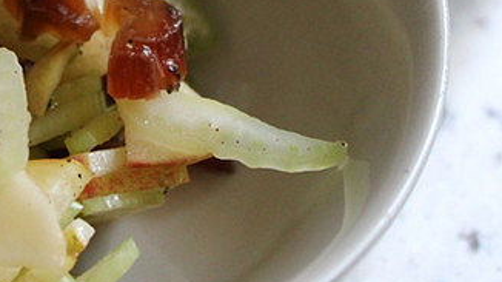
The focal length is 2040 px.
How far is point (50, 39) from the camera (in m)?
0.29
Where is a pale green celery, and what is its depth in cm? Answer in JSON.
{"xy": [222, 133], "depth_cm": 28.0}
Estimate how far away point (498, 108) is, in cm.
34.5
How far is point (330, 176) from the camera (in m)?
0.28
